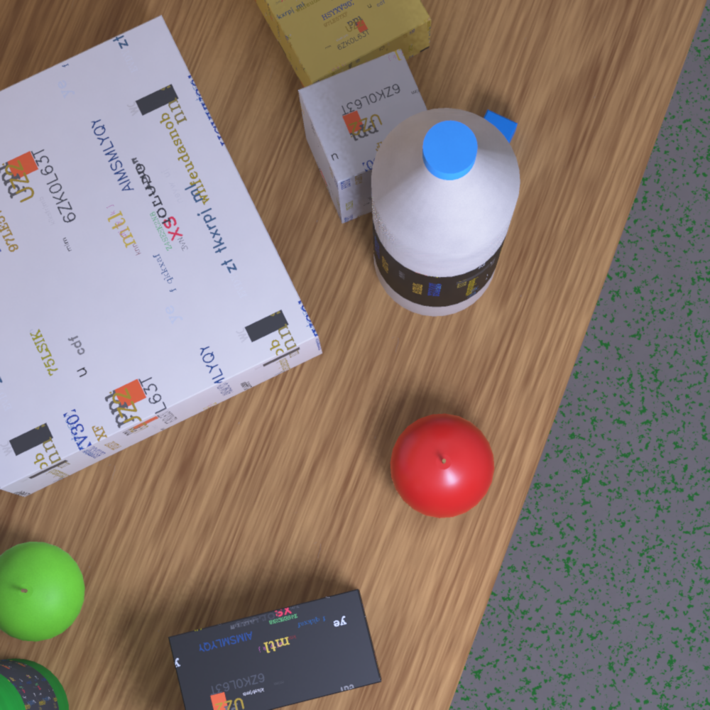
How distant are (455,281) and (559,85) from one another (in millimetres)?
230

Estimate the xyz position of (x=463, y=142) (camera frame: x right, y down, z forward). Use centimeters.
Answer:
(6.0, -11.7, 101.6)

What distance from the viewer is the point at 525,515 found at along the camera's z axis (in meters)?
2.038

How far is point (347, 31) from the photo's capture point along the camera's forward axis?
1280mm

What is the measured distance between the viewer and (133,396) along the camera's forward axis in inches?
48.33

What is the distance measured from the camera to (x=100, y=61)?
4.133 feet

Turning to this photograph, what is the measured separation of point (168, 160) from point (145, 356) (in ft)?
0.439

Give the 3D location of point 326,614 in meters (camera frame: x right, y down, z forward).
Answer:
(-0.019, 0.171, 1.221)

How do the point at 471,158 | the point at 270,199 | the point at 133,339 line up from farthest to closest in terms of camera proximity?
1. the point at 270,199
2. the point at 133,339
3. the point at 471,158

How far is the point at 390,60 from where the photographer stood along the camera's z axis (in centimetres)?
121.3

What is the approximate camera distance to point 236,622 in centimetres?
122.1

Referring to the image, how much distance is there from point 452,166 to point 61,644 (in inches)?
19.12

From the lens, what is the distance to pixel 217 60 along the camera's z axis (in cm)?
134.7

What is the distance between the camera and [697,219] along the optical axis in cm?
208.1

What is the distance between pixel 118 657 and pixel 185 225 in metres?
0.305

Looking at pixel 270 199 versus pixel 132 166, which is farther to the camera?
pixel 270 199

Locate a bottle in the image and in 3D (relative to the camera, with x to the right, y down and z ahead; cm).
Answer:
(441,209), at (5.0, -8.3, 105.6)
